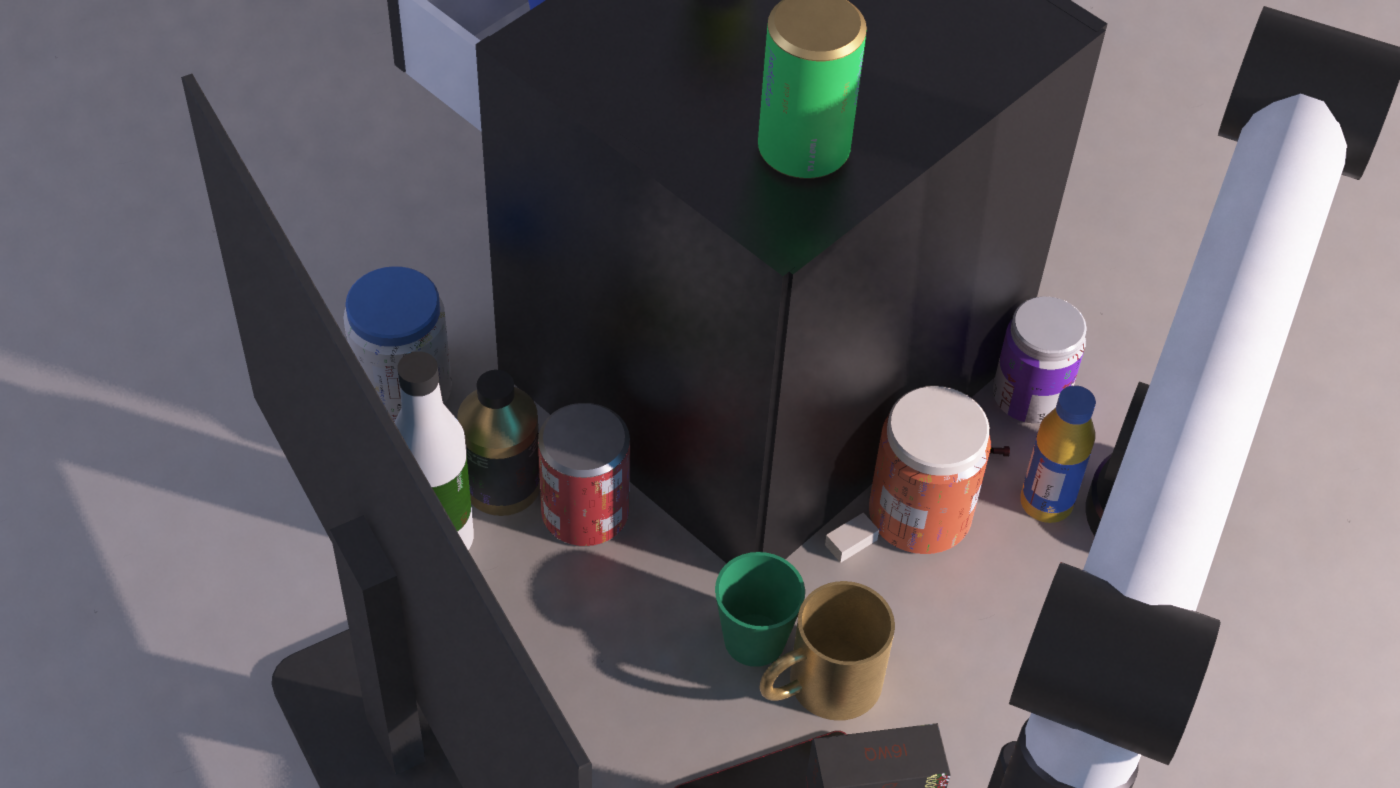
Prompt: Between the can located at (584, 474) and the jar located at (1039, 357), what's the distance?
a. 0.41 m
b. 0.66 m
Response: a.

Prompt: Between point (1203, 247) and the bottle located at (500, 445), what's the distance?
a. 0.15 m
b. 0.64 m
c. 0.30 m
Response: b.

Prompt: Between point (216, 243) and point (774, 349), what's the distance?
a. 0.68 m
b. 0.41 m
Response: a.

